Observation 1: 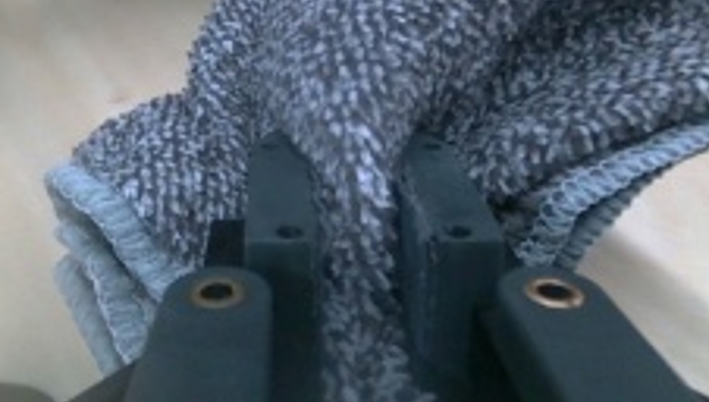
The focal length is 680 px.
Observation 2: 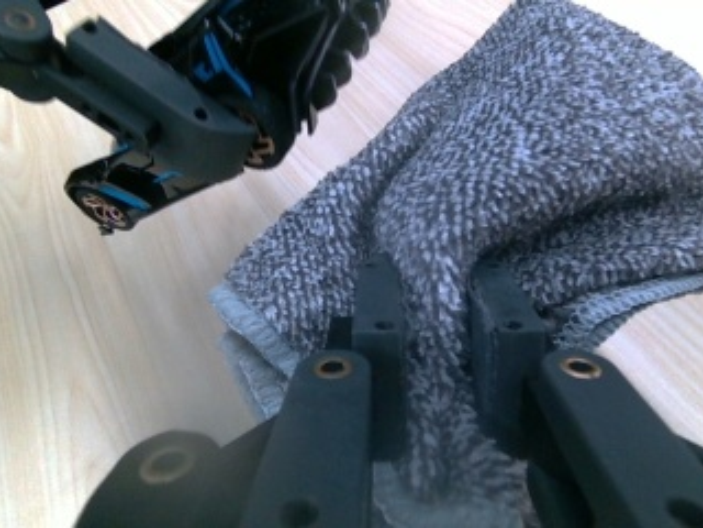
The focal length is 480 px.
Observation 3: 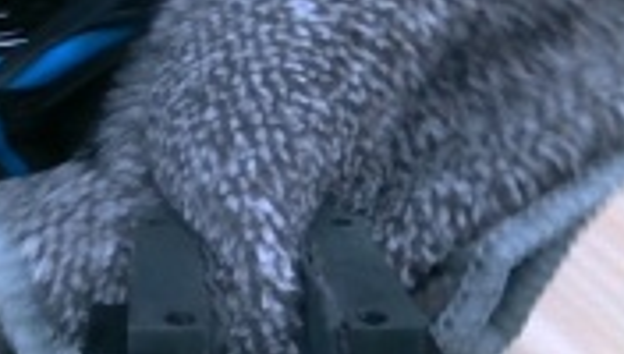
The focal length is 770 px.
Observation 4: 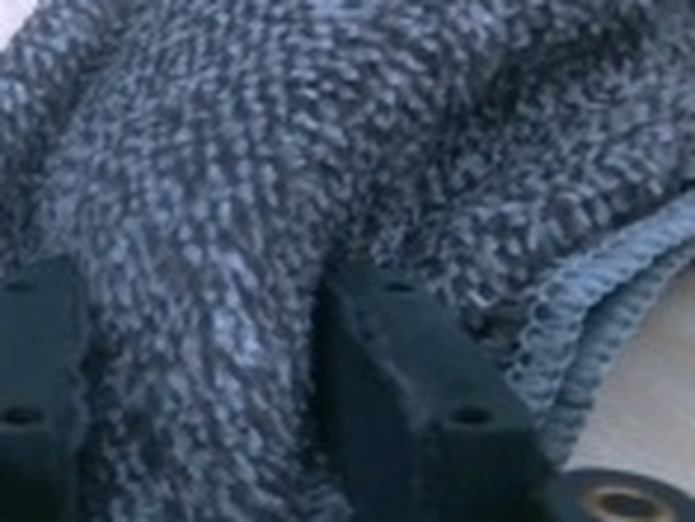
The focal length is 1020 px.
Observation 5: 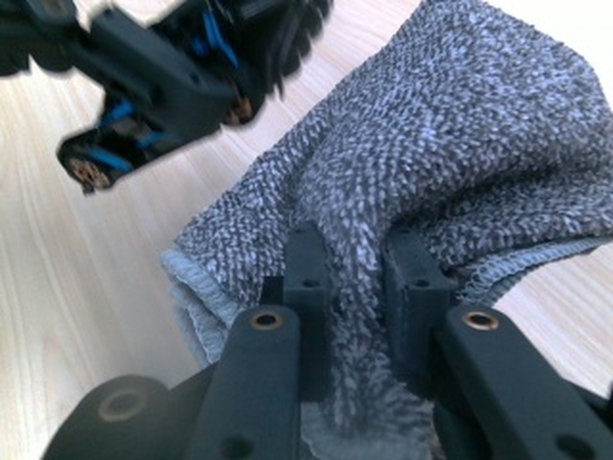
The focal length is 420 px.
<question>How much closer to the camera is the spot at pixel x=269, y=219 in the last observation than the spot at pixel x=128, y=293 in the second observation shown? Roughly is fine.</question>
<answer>0.15 meters.</answer>
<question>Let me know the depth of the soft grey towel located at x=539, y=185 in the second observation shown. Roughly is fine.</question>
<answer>0.08 meters.</answer>
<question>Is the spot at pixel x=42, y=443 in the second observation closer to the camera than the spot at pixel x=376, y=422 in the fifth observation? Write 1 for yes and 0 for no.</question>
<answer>0</answer>
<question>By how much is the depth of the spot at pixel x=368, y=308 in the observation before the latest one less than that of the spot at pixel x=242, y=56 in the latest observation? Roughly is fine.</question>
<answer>0.02 meters.</answer>
